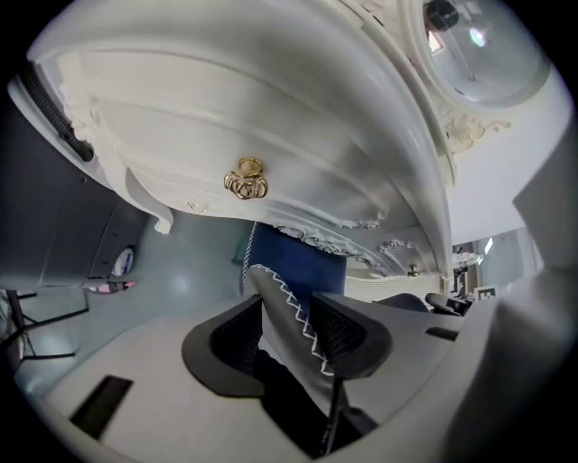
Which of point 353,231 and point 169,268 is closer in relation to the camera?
point 353,231

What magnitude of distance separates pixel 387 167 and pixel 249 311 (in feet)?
0.43

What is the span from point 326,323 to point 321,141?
4.31 inches

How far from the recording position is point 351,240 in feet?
0.76

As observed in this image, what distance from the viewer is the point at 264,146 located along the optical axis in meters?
0.07

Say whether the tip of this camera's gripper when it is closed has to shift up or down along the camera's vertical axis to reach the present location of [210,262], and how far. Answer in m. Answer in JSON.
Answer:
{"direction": "down", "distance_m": 0.115}

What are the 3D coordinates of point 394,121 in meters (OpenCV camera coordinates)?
(0.052, -0.053, 0.046)

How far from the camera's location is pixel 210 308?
6.6cm

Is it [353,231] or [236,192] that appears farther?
[353,231]

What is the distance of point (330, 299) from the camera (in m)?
0.08

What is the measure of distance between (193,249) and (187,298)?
248 millimetres

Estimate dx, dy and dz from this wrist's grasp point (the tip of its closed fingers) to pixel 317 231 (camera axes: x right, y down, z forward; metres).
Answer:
(0.040, -0.050, 0.106)

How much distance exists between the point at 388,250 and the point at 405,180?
20.2cm

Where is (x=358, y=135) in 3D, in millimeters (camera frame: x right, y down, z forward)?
(38, -51, 60)

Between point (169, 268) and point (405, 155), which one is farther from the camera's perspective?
point (169, 268)

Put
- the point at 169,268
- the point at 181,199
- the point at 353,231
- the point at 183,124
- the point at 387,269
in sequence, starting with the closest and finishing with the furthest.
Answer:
the point at 183,124
the point at 181,199
the point at 353,231
the point at 387,269
the point at 169,268

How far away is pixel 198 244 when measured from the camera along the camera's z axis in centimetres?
61.4

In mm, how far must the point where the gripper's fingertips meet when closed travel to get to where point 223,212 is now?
139

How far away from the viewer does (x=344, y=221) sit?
0.17 meters

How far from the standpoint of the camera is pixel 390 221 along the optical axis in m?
0.14

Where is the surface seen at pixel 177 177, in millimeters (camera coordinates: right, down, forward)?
(-105, -50, 104)

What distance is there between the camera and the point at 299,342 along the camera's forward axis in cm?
7.2

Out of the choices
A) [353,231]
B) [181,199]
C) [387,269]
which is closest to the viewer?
[181,199]

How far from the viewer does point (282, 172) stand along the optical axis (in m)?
0.10

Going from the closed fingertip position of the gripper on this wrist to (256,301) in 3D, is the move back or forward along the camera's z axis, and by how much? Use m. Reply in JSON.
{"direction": "back", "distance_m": 0.024}

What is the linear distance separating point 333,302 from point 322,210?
0.10 meters

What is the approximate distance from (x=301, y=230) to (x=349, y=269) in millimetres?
610
